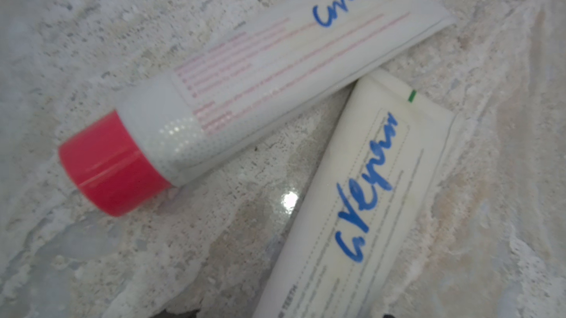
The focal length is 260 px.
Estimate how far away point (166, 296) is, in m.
0.10
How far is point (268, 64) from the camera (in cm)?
9.2
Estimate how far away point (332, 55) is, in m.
0.10
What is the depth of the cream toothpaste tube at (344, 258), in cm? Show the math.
Actual size ~ 4.0 cm
Edge pixels: (289, 233), (386, 278)
Size in the image = sqrt((386 - 289)**2 + (278 - 233)**2) = 107 px
Distance = focal length * actual size / size in the image = 260 * 4.0 / 107 = 9.7 cm
